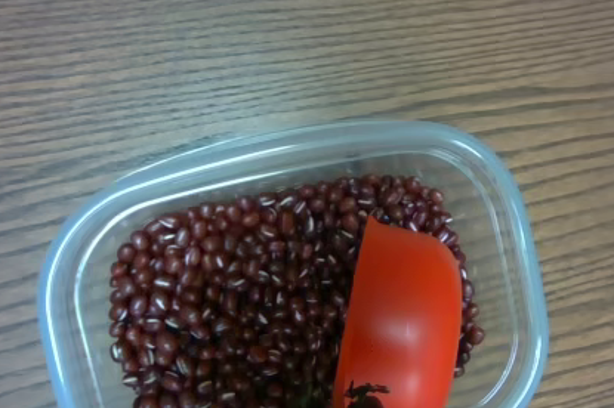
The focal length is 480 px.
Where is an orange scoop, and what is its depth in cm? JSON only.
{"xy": [404, 312], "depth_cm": 12.3}
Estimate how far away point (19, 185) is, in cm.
20.1
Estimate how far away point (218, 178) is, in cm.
14.8
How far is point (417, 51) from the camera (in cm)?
23.4
